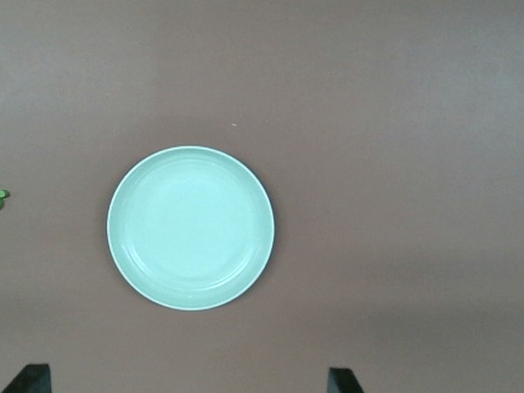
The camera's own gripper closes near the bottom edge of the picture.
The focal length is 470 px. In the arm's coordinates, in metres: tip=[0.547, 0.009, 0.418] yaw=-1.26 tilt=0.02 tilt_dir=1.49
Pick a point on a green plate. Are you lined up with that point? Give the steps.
Green plate: pixel (190, 228)
Going straight down, the gripper lands at: (219, 218)
Gap right in the image ≈ -0.036 m
Gap up in the image ≈ -0.011 m
Image right, in the arm's axes = (cos(yaw), sin(yaw)) = (cos(-1.26), sin(-1.26)) = (0.306, -0.952)
Image up, in the arm's axes = (-sin(yaw), cos(yaw)) = (0.952, 0.306)
Move = gap right · image right + gap up · image up = -0.036 · (0.306, -0.952) + (-0.011) · (0.952, 0.306) = (-0.021, 0.031) m
Goal = tip + move = (0.547, 0.009) + (-0.021, 0.031) = (0.526, 0.040) m
Distance to move = √((-0.021)² + 0.031²) = 0.037 m
Lined up (within 0.02 m)? 0.037 ≥ 0.02, so no
